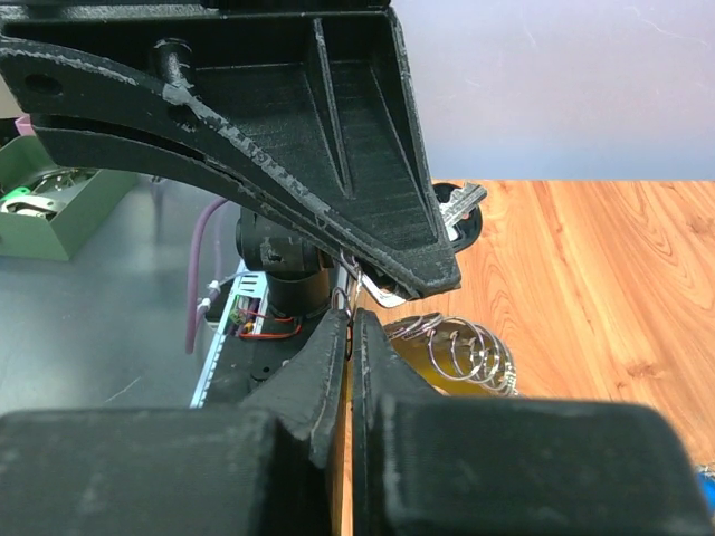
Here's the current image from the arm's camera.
the spot at pixel (434, 286) vs the spot at pixel (44, 209) farther: spot at pixel (44, 209)
the spot at pixel (139, 237) z-depth (inches): 24
camera distance difference the spot at pixel (50, 396) vs the spot at pixel (334, 143) (inches): 12
distance from camera to the spot at pixel (709, 44) (inches): 23
3D distance between the spot at pixel (334, 143) and the spot at pixel (709, 44) (inches): 27
the spot at pixel (73, 208) camera distance (inches): 23
